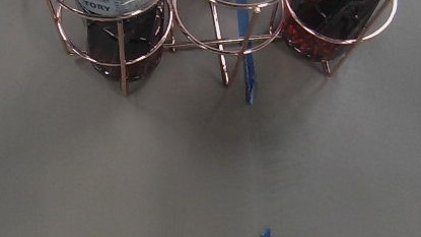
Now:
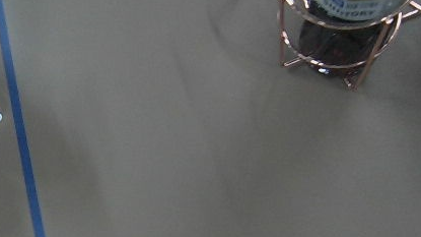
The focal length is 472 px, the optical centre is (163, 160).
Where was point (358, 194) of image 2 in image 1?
[92, 194]
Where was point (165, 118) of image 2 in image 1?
out of view
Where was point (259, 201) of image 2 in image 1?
out of view
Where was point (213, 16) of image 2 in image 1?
out of view
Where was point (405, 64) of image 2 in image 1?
[179, 87]
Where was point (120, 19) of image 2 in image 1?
out of view
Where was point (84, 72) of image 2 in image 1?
out of view
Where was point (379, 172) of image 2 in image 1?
[119, 179]
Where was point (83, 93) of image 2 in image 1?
out of view
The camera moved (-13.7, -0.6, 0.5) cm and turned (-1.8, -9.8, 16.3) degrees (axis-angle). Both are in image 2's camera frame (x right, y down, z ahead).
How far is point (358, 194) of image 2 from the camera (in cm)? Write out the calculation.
In image 1: (92, 194)
Lens distortion: small
Without the rotation = (92, 194) rotated by (1.8, 9.8, -16.3) degrees = (182, 186)
Disparity in x = 182 − 358 = -176 px
Pixels from centre = 182 − 163 = 19 px
Depth = (focal length × move right − pixels from centre × move ahead) / disparity = (472 × (-13.7) − 19 × 0.5) / (-176) = (-6466.4 − 9.5) / (-176) = -6475.9 / (-176) = 36.8 cm
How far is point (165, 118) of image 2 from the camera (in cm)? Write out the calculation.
In image 1: out of view, so can't triangulate
Depth ≈ 42.0 cm
